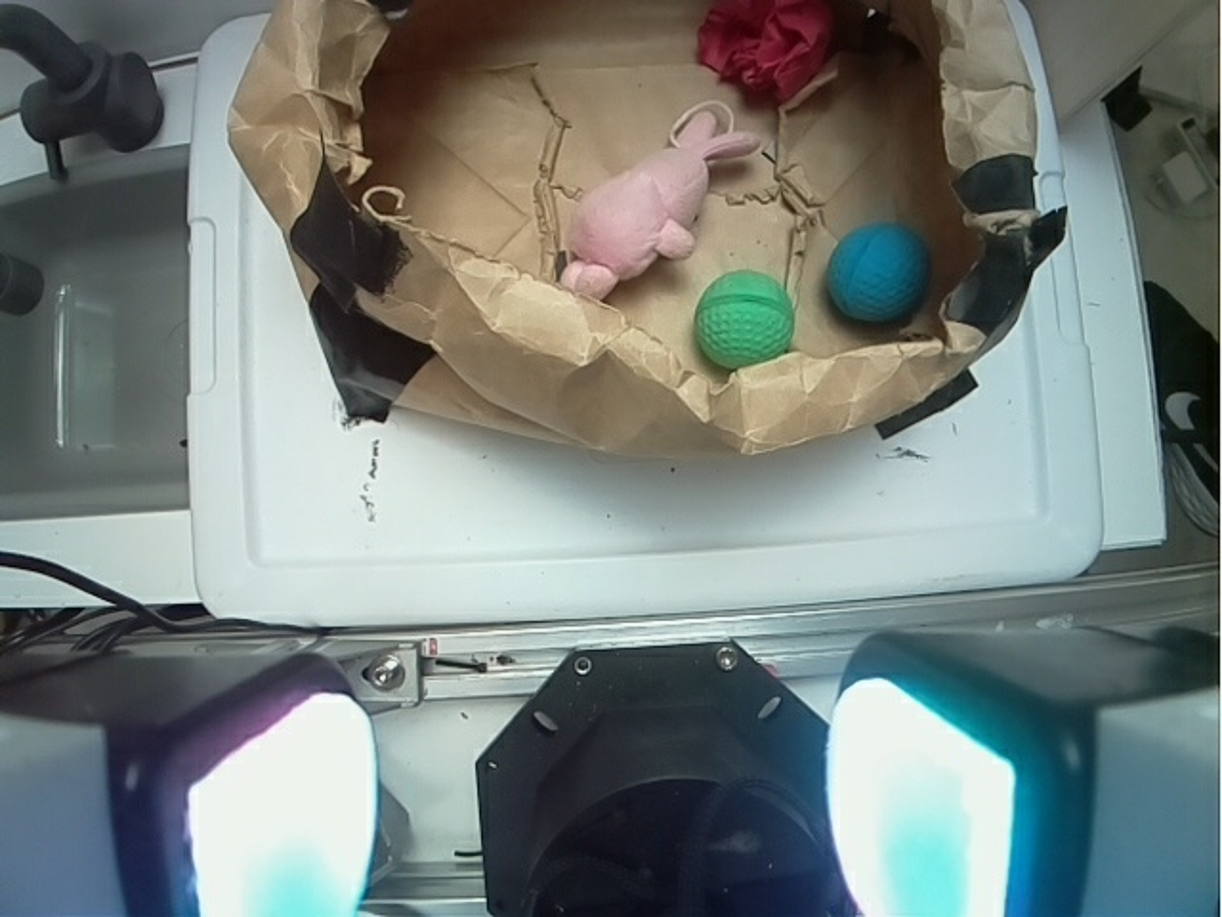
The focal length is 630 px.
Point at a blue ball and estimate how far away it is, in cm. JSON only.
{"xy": [877, 272], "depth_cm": 25.0}
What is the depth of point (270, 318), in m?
0.288
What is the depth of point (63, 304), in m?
0.294
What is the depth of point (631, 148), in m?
0.293
